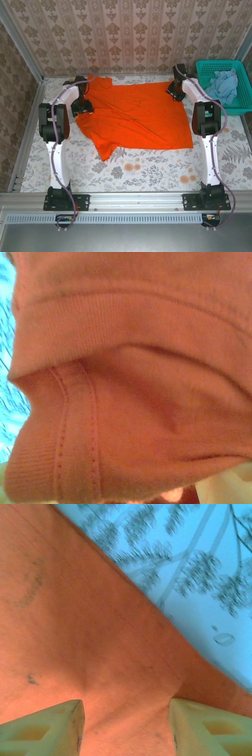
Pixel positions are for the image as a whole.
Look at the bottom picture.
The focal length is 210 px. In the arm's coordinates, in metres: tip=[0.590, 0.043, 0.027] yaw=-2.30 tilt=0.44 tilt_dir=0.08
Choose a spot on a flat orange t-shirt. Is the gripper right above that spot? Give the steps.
Flat orange t-shirt: pixel (71, 635)
Where the gripper would land: (130, 701)
Offset right in the image: about -0.030 m
Offset up in the image: about 0.032 m
Image right, in the arm's axes = (cos(yaw), sin(yaw)) = (cos(-2.30), sin(-2.30)) = (-0.666, -0.746)
Image up, in the arm's axes = (-sin(yaw), cos(yaw)) = (0.746, -0.666)
Move = offset right * image right + offset up * image up = -0.030 * (-0.666, -0.746) + 0.032 * (0.746, -0.666) = (0.044, 0.001) m
Target = tip + move = (0.590, 0.043) + (0.044, 0.001) = (0.634, 0.044) m
Distance to move = sqrt(0.044^2 + 0.001^2) = 0.044 m
Lined up (within 0.02 m)? 0.044 >= 0.02, so no
